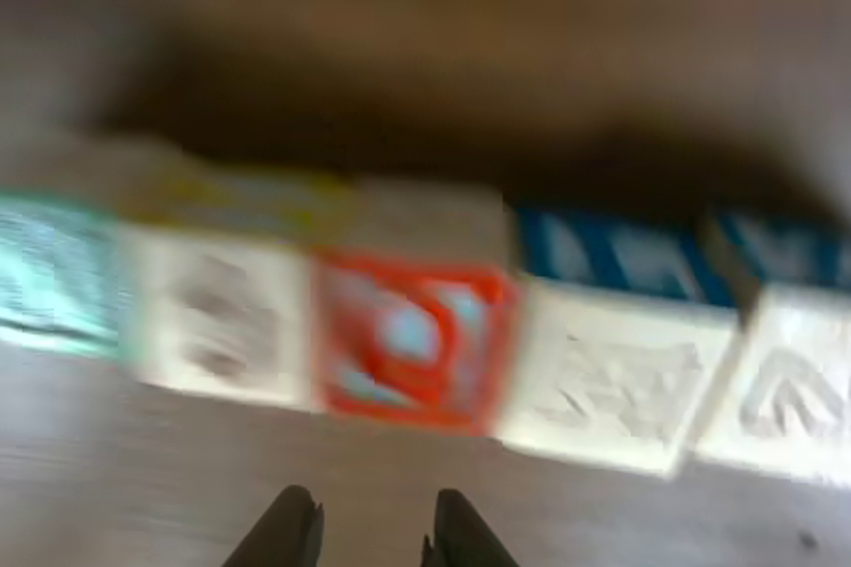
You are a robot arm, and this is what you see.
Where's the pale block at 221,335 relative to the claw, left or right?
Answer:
left
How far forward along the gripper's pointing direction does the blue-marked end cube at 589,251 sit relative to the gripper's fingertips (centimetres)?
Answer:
Roughly 2.7 cm ahead of the tips.
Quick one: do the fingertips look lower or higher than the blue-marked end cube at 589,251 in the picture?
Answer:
The fingertips are lower in the picture.
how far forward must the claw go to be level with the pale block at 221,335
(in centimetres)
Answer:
Around 2.2 cm forward.
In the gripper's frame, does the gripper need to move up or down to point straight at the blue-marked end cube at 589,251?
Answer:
You'd move up.
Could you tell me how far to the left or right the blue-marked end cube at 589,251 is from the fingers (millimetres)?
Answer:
Just about 36 mm right.
